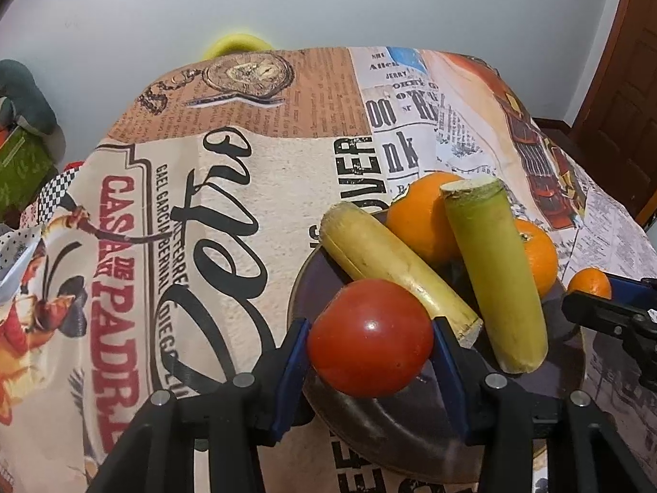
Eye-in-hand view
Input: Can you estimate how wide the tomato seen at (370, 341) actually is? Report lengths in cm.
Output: Around 4.1 cm across.
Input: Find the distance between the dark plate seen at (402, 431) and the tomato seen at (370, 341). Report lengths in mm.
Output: I get 72 mm.
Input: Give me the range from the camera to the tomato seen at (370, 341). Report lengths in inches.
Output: Maybe 3.7 in.
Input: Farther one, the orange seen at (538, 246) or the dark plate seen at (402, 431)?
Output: The farther one is the orange.
